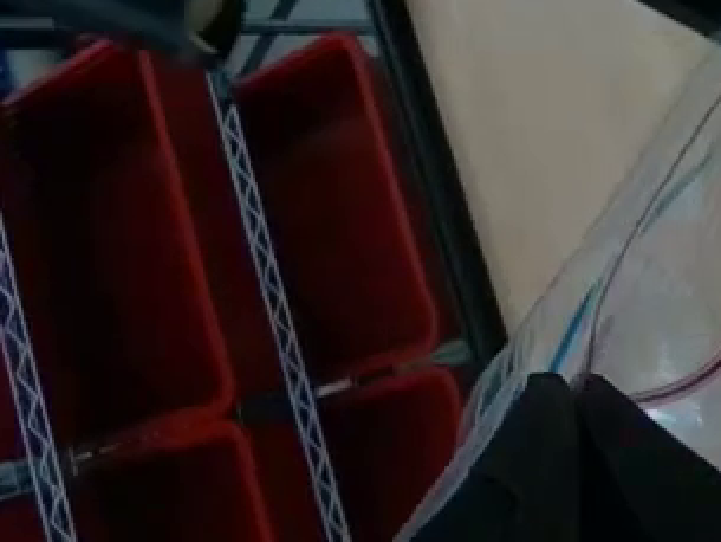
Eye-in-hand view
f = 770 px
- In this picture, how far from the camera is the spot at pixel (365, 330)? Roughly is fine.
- The camera is separated from the spot at pixel (365, 330) by 136 centimeters.
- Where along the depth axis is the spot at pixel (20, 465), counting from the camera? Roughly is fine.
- Relative to the camera, the spot at pixel (20, 465) sits at a depth of 101 centimeters.
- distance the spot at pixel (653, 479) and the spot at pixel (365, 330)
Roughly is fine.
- From the spot at pixel (653, 479) to the spot at pixel (365, 330) it is 129 centimeters.
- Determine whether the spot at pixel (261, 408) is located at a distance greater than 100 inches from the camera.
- Nope
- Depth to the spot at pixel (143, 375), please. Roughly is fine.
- Along the camera's viewing axis, the spot at pixel (143, 375) is 122 centimeters out.
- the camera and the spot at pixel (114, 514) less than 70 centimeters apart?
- Nope
